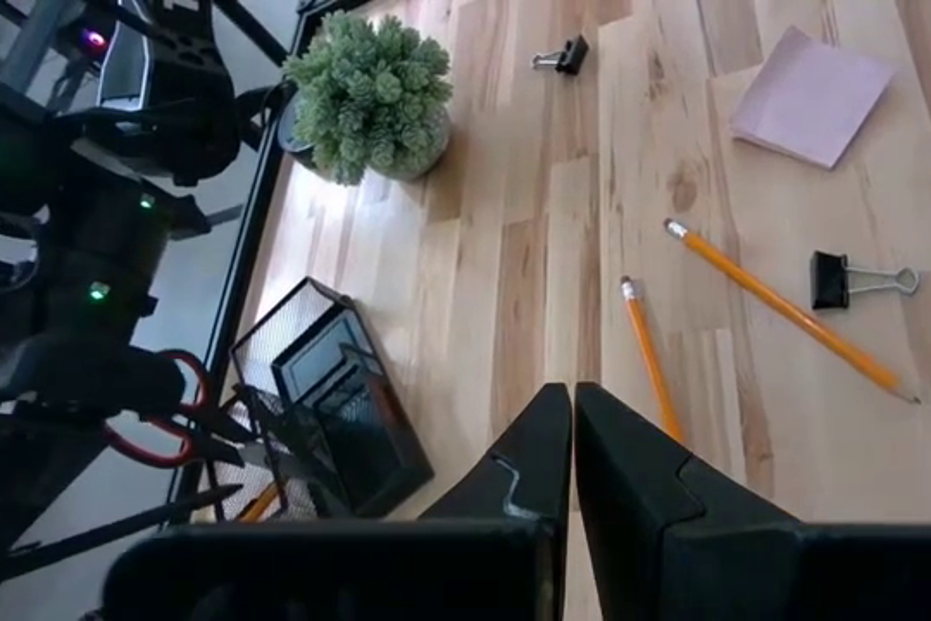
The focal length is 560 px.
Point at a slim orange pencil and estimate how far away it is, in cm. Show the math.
Pixel: (845, 351)
Edges: (666, 222), (919, 402)
Size in pixels = √((919 - 666)² + (402 - 222)²) = 310 px
Real size ≈ 18.8 cm
Distance = focal length × real size / size in pixels = 560 × 18.8 / 310 = 34.0 cm
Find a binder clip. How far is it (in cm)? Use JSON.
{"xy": [830, 290], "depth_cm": 33.1}
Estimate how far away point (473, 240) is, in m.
0.486
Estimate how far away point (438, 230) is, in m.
0.509
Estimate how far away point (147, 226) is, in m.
0.286
